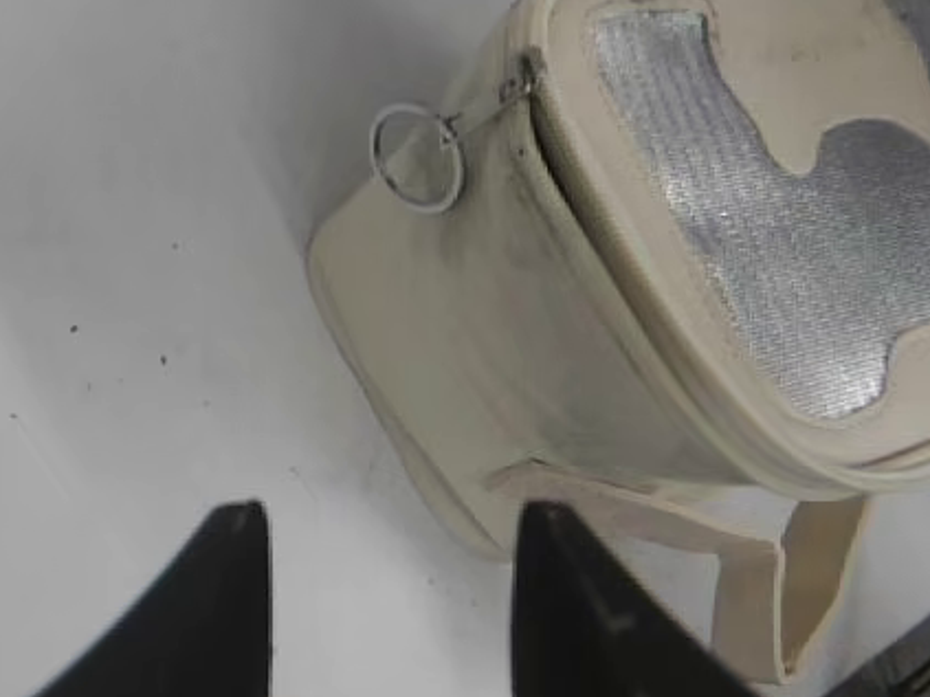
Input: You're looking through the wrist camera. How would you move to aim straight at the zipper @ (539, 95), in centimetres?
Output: 3.5 centimetres to the right; 2.9 centimetres up
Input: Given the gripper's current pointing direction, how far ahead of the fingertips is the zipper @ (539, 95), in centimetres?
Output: 14.4 centimetres
